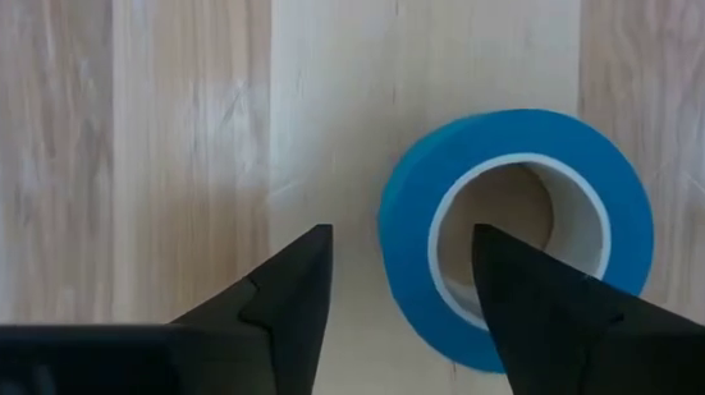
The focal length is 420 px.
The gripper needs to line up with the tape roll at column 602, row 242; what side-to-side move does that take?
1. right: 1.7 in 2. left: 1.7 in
1
